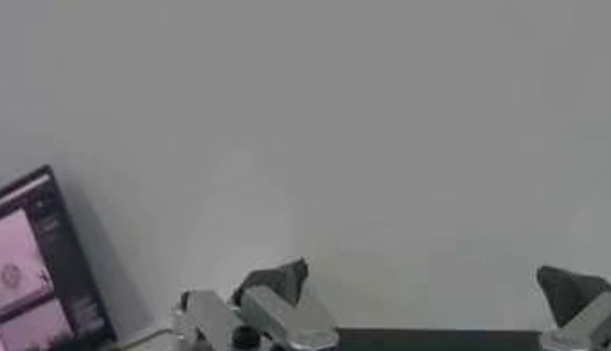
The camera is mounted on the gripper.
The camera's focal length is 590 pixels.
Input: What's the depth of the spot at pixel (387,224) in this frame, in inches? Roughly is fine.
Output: 30
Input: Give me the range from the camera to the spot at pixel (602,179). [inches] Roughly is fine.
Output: 26
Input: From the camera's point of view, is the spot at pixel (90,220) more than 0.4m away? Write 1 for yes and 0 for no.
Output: 1
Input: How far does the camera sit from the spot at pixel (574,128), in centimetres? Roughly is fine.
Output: 65
